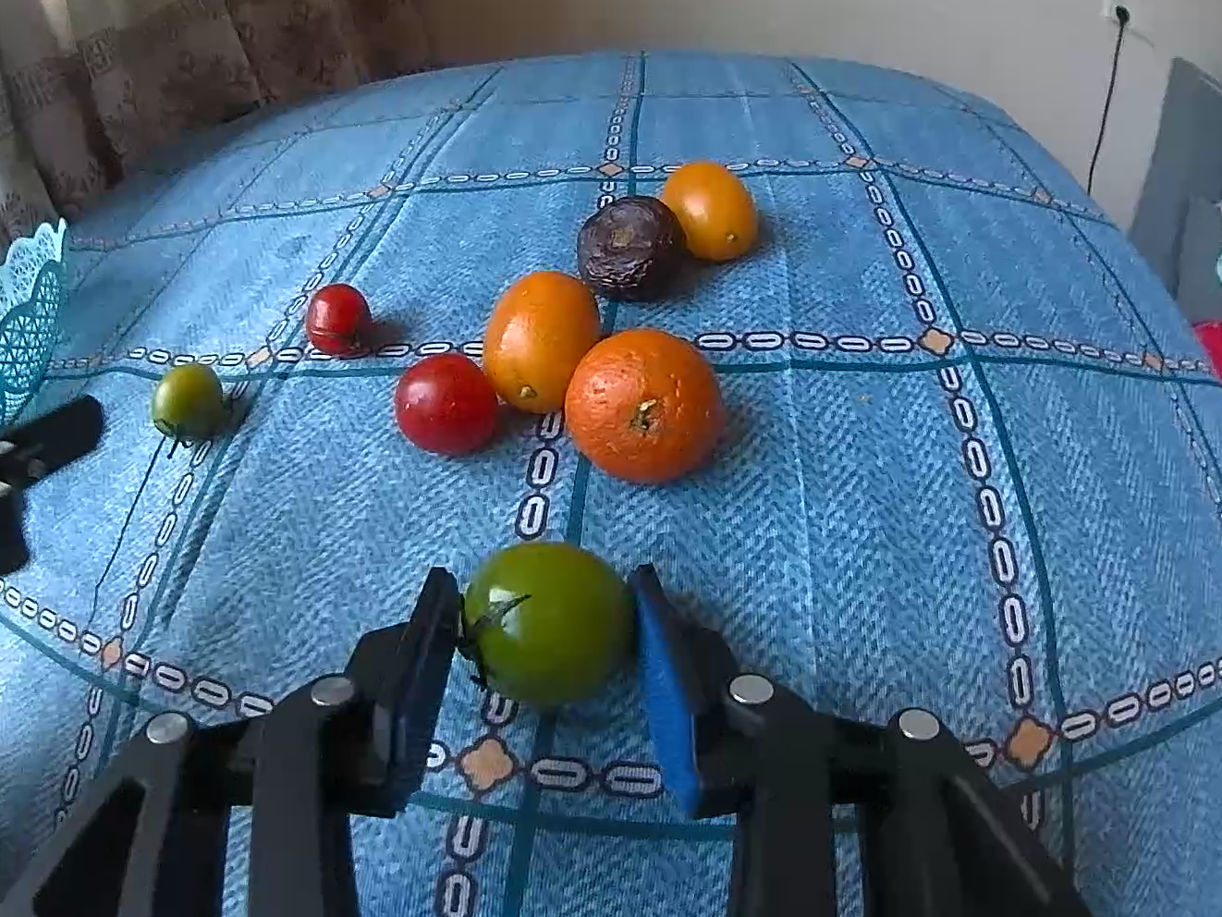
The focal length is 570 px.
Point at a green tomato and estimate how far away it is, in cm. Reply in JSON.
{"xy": [549, 617], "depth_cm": 10.0}
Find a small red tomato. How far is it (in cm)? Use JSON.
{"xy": [442, 400], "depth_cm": 14.8}
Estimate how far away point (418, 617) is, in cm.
9.5
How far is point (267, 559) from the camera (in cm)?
15.1
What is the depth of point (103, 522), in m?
0.168
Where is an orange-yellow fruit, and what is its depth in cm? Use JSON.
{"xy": [544, 321], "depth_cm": 15.0}
